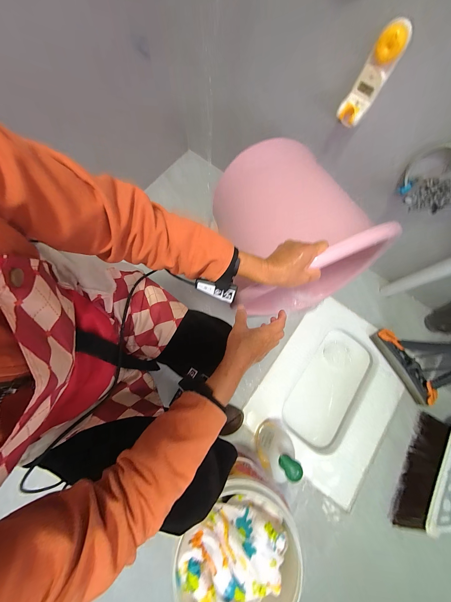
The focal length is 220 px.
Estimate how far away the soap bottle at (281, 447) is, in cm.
62.5
